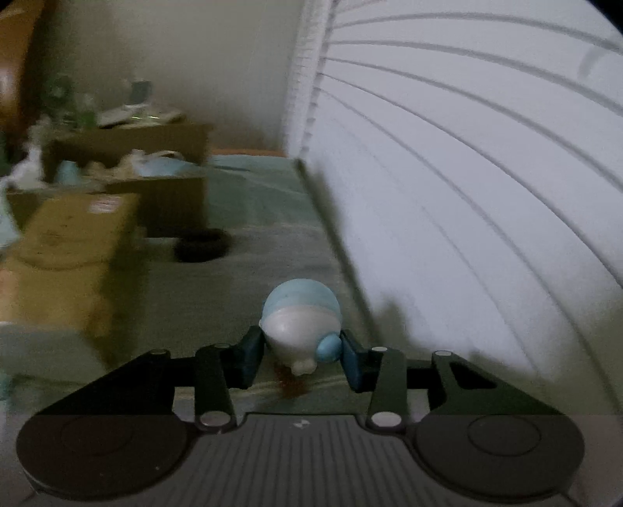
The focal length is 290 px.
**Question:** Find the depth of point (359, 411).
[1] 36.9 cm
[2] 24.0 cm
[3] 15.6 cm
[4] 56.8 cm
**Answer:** [3] 15.6 cm

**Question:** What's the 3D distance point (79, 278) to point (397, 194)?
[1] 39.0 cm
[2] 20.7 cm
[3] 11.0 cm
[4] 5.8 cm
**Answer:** [2] 20.7 cm

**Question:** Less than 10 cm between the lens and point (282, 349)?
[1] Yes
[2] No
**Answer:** [2] No

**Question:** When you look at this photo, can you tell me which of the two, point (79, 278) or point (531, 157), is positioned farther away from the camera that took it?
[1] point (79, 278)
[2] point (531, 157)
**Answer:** [1] point (79, 278)

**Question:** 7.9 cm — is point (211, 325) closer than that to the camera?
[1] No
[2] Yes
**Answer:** [1] No

